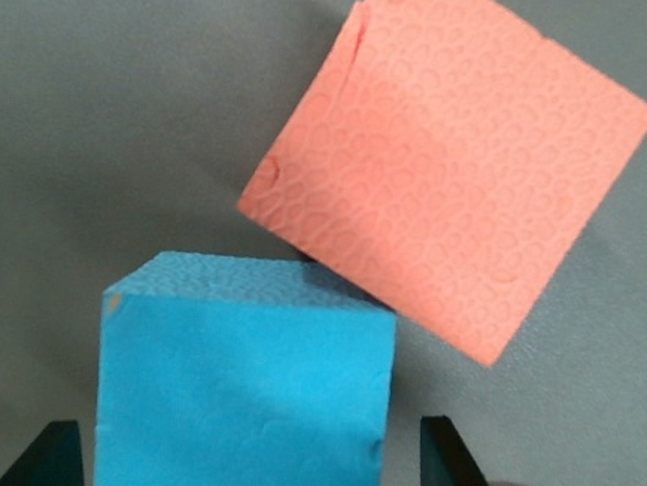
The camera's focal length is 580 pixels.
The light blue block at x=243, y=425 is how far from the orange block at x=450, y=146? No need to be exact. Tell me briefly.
Somewhere around 7 cm.
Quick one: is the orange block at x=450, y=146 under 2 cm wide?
No
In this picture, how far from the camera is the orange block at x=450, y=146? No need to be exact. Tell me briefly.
Depth: 11 cm.
